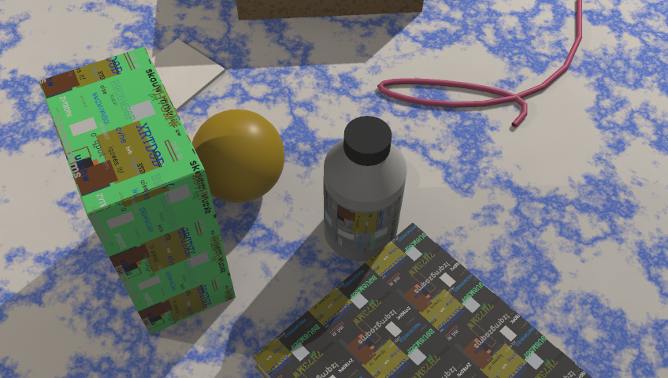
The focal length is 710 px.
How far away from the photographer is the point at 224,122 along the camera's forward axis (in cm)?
50.7

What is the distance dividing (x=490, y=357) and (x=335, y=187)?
0.151m

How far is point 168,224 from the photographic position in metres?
0.399

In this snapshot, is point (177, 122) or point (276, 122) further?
point (276, 122)

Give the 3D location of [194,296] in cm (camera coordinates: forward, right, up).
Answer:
(47.8, -9.3, -7.2)

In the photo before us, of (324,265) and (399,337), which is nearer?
(399,337)

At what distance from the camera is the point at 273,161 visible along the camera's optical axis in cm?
51.4

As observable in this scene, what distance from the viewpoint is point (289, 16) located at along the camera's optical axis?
2.180 feet

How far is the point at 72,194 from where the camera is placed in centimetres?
55.5

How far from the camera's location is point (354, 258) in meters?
0.522

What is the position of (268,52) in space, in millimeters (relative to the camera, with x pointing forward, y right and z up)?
(642, -59, 123)

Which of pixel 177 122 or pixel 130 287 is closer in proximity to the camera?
pixel 177 122

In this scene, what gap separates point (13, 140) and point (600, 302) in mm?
474

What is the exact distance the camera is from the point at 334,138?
23.16 inches

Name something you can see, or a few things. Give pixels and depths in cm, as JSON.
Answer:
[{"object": "tile", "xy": [184, 72], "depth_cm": 62.2}, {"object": "box", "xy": [141, 186], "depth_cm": 37.0}, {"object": "ball", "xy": [239, 155], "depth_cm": 49.9}, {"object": "bottle", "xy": [363, 189], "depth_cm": 45.5}]

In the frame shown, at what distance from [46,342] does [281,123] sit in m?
0.247

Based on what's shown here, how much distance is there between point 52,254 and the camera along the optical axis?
52.5cm

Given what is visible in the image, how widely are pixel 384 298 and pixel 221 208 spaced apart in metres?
0.149
